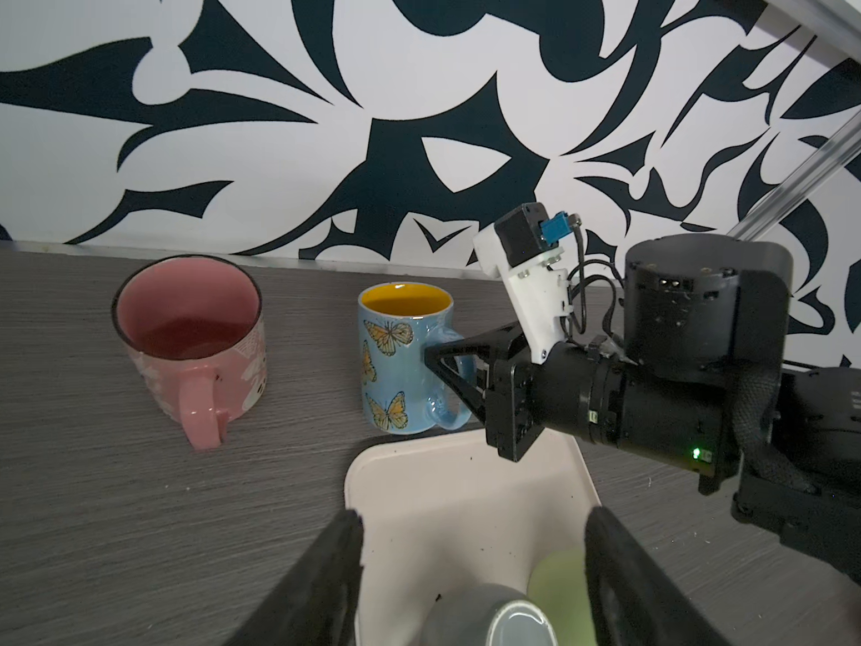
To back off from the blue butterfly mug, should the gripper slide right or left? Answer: right
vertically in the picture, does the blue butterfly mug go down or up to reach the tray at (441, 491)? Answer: down
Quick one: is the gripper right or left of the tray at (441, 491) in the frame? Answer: right
